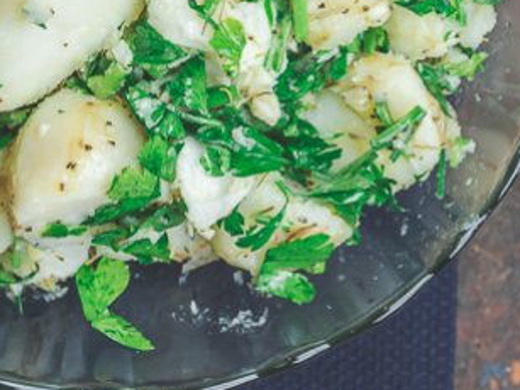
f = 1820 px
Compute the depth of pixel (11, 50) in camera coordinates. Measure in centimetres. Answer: 43 cm.
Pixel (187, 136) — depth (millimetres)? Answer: 456 mm.
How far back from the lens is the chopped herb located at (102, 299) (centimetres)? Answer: 48 cm.
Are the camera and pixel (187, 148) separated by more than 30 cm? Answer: Yep.
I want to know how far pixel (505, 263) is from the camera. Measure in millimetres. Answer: 563 mm.
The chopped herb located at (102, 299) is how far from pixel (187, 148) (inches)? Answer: 2 in.
